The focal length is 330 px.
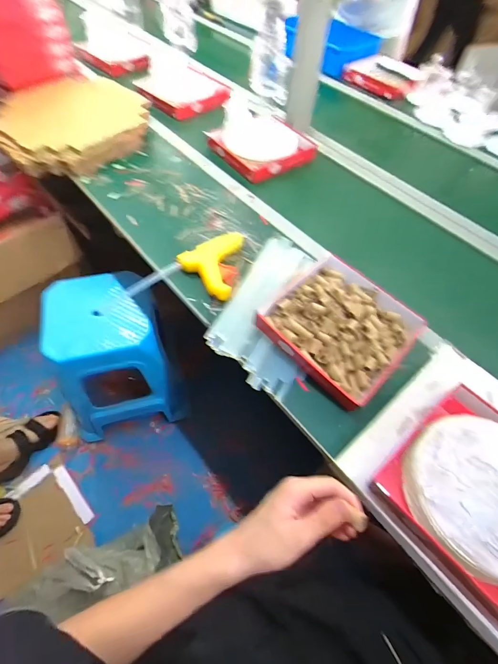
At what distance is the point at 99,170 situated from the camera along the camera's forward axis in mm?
906

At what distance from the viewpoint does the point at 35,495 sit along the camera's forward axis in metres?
1.137

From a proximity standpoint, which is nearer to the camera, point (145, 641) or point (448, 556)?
point (145, 641)

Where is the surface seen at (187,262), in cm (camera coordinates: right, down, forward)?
(-13.0, -14.6, 69.5)

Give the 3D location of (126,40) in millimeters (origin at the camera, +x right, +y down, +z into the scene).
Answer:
(-461, -1096, 1242)

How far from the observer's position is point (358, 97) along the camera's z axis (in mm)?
1369

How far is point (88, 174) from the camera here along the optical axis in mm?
888

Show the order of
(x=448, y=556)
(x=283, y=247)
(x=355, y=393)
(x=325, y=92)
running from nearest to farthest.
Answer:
(x=448, y=556) → (x=355, y=393) → (x=283, y=247) → (x=325, y=92)

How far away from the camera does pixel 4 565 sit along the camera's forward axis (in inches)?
40.12

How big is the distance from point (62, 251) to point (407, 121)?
1341mm

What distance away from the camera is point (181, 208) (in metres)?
0.848

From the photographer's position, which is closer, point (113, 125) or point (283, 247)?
point (283, 247)

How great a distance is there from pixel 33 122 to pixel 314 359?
1.028 metres

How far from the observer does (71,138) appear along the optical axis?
944 millimetres

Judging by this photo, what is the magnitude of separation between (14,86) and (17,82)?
1.6cm

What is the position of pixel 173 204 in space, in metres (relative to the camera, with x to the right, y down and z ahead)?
(-0.193, -0.328, 0.847)

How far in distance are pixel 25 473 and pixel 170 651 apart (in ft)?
3.331

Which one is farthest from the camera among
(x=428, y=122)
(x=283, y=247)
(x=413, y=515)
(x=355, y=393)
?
(x=428, y=122)

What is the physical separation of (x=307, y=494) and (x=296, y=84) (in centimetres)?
110.4

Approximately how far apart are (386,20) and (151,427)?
190.5 cm

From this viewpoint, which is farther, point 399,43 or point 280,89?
point 399,43

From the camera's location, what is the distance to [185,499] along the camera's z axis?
115.1 centimetres

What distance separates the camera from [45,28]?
0.964 meters
